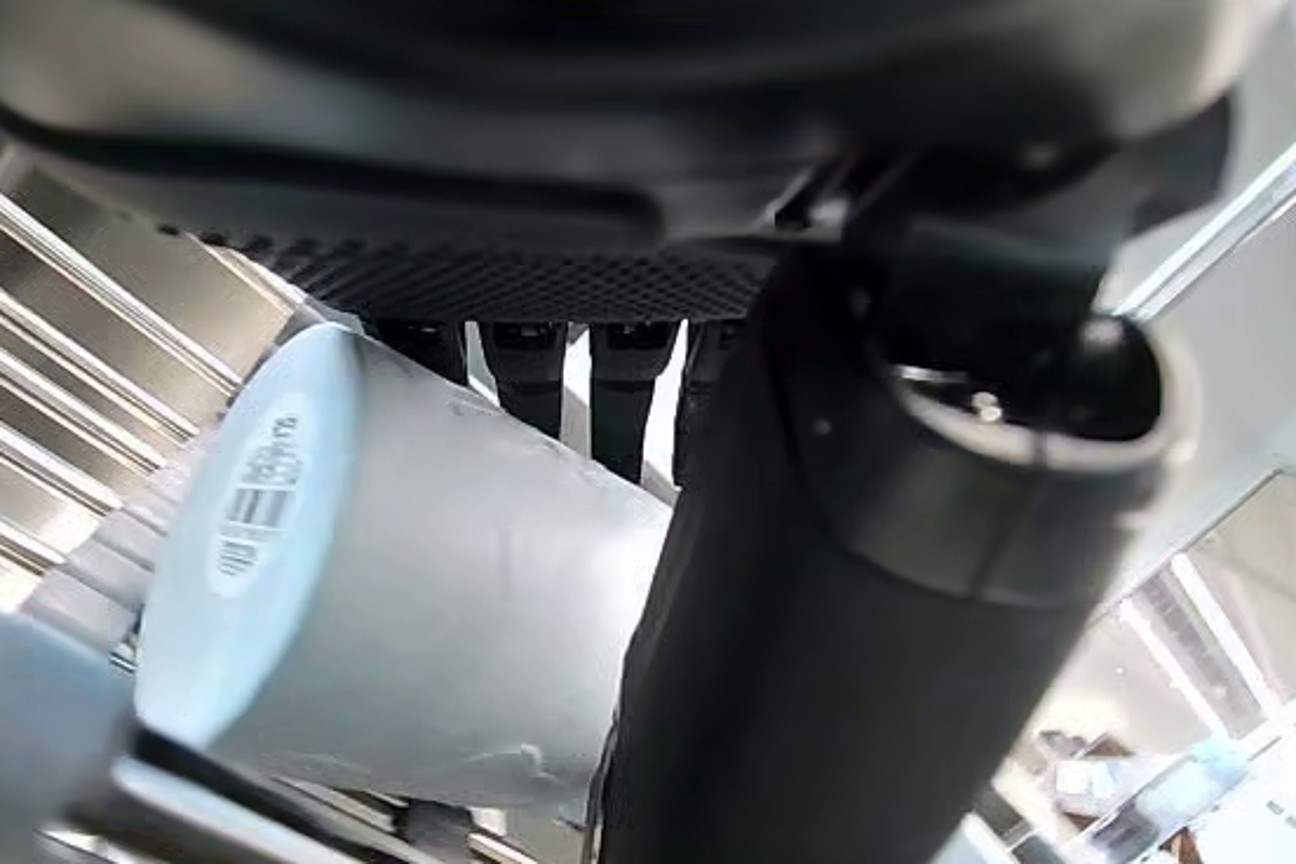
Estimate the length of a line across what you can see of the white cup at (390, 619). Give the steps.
Physical span ≈ 5.3 cm
Edge pixels: (331, 783), (472, 394)
Apparent span = √((472 − 331)² + (783 − 394)²) = 414 px
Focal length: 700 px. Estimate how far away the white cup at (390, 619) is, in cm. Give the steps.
Distance from the camera = focal length × physical span ÷ apparent span = 700 × 5.3 ÷ 414 = 9.0 cm
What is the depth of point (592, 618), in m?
0.092
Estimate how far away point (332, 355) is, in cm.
9.3
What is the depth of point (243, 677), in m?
0.079
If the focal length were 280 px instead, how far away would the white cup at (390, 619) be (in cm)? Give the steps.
Distance from the camera = focal length × physical span ÷ apparent span = 280 × 5.3 ÷ 414 = 3.6 cm
